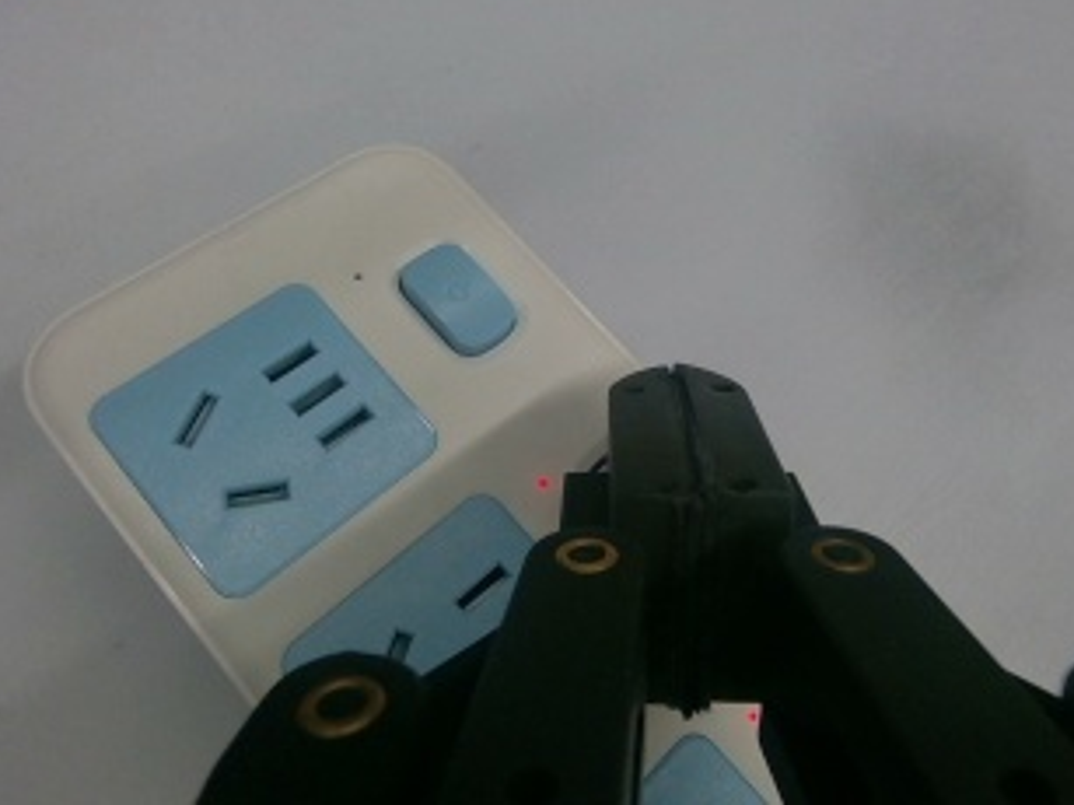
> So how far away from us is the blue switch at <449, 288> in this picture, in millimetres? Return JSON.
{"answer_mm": 116}
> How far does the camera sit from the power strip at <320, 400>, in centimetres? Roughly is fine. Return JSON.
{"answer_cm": 11}
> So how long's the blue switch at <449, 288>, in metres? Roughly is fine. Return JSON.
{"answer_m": 0.02}
